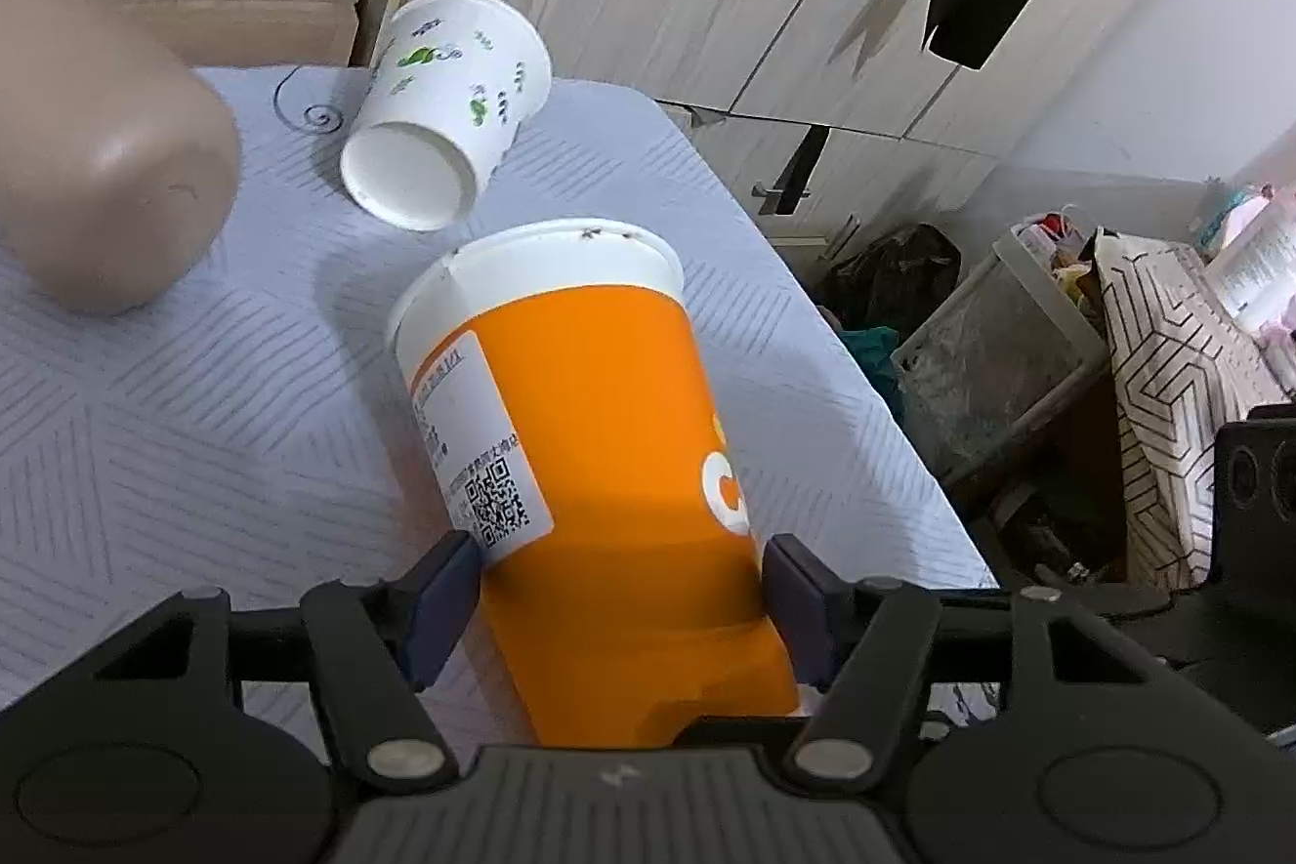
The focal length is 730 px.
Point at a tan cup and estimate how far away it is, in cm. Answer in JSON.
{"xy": [87, 136], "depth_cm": 14.0}
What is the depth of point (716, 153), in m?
0.811
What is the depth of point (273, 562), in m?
0.170
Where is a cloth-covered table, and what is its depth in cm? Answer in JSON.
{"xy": [68, 459], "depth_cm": 15.6}
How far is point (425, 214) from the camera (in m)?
0.259
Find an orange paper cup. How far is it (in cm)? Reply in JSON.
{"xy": [595, 459], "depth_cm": 14.7}
